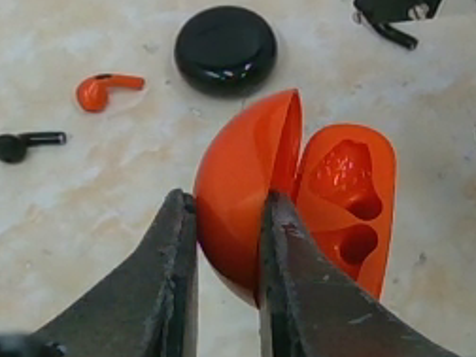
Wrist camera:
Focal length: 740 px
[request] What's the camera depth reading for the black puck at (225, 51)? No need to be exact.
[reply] The black puck at (225, 51) sits about 34 cm away.
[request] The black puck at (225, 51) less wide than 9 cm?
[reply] yes
